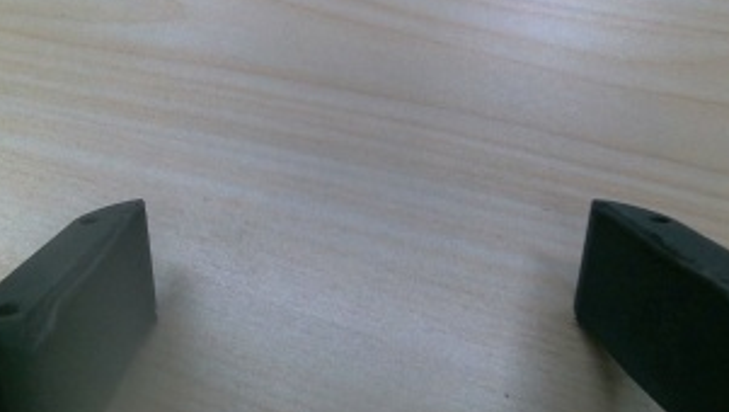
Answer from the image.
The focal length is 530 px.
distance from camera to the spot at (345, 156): 13 cm
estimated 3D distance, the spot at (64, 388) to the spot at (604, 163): 12 cm
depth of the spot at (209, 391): 10 cm
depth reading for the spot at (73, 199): 12 cm
